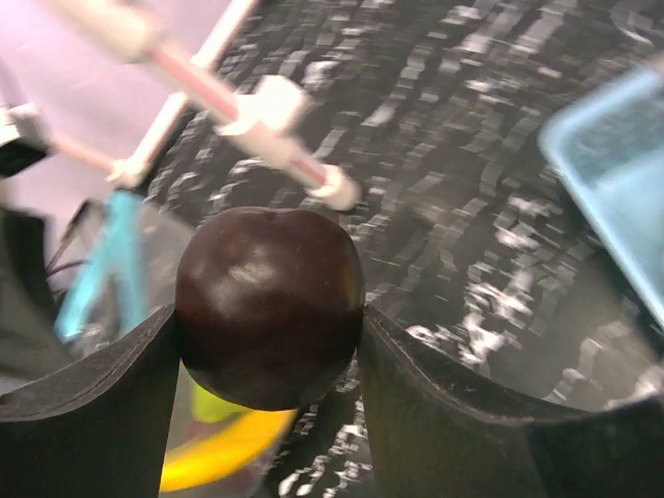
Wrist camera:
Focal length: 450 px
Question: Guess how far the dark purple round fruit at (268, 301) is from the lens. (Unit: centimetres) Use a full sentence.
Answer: The dark purple round fruit at (268, 301) is at a depth of 12.0 centimetres.

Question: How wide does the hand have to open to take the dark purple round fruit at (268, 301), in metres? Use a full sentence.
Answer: The true width of the dark purple round fruit at (268, 301) is 0.055 metres.

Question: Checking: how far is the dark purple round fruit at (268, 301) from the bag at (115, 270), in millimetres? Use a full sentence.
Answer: A straight line from the dark purple round fruit at (268, 301) to the bag at (115, 270) would be 155 millimetres long.

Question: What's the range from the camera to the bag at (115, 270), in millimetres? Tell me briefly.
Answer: The depth of the bag at (115, 270) is 248 millimetres.

